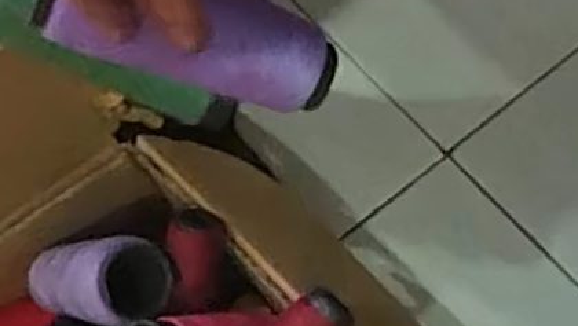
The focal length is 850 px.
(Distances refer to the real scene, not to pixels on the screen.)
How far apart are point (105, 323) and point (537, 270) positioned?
45.9 cm

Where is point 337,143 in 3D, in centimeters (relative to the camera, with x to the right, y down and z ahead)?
(5.3, -2.0, 90.5)

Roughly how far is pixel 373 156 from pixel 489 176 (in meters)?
0.123

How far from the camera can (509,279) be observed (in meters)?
0.806

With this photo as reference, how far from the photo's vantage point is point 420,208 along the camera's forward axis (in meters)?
0.856

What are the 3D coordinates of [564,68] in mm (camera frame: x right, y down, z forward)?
(305, -106, 922)

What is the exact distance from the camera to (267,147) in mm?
888

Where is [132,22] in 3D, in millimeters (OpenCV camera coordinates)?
(-56, -51, 328)

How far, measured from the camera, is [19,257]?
1.930 feet

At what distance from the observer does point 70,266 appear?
1.747ft

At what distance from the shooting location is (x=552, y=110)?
0.896 m

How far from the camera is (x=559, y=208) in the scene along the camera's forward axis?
830 mm

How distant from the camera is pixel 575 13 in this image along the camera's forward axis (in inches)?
37.62

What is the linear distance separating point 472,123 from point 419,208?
11.9 cm

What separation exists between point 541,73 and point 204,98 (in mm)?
624

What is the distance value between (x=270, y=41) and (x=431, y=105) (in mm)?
576

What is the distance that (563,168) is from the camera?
0.858 m
